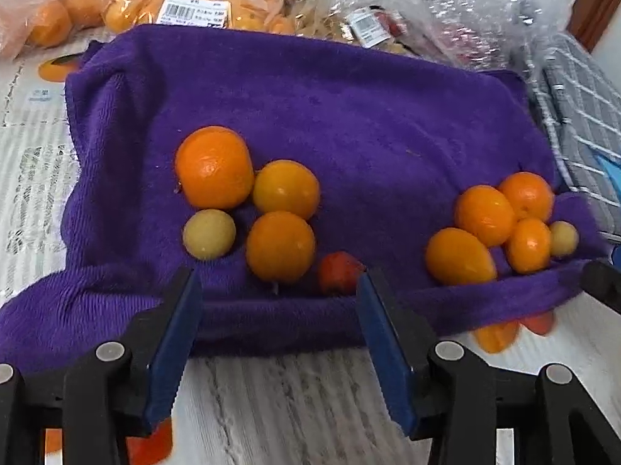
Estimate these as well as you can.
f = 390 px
Q1. Moving the yellow-green fruit located at (x=209, y=234) which way, right or left, would make it more off-centre in the picture?
A1. Left.

Q2. If the small red fruit located at (x=340, y=272) rolls and bumps the yellow-green fruit located at (x=209, y=234), does the yellow-green fruit located at (x=209, y=234) get pushed left or right as the camera sees it?
A2. Left.

